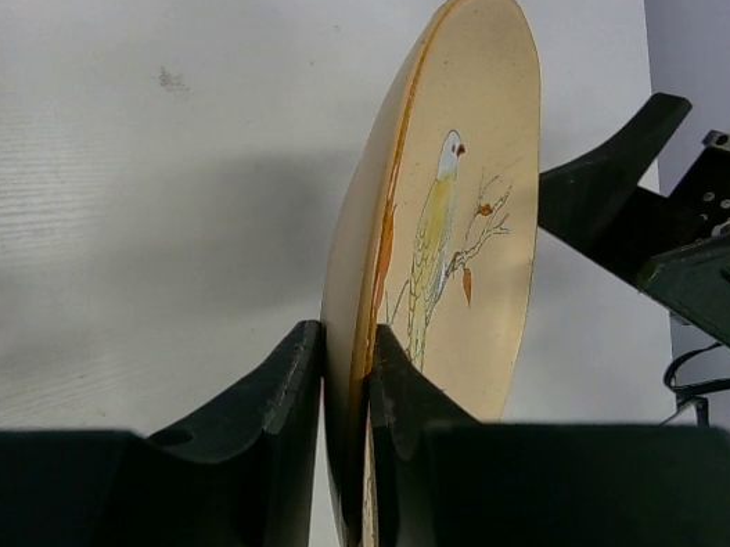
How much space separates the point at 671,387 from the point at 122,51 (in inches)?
29.45

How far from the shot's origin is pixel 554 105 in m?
0.568

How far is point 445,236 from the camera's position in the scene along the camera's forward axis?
0.196m

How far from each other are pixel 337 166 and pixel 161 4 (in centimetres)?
15.8

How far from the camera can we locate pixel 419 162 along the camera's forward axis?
165mm

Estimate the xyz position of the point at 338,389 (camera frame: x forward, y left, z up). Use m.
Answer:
(0.116, 0.006, -0.025)

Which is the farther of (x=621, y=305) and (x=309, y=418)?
(x=621, y=305)

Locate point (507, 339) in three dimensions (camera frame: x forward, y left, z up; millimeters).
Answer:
(258, -68, -32)

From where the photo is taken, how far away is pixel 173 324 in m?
0.343

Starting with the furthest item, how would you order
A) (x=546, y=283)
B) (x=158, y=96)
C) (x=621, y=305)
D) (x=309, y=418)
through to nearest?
1. (x=621, y=305)
2. (x=546, y=283)
3. (x=158, y=96)
4. (x=309, y=418)

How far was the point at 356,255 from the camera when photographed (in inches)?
4.72

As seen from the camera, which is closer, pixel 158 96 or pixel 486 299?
pixel 486 299

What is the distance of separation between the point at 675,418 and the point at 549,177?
636mm

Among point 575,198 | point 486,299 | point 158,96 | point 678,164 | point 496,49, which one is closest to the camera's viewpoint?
point 496,49

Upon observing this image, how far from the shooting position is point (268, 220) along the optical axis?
1.243 feet

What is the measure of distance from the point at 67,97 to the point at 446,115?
241 mm

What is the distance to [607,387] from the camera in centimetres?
63.9

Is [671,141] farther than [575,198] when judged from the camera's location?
Yes

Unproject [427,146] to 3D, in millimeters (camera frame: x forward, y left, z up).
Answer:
(169, -19, 40)

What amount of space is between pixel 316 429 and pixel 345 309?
1.26 inches

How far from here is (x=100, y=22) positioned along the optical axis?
12.33 inches

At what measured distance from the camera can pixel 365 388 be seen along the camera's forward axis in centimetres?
11.3
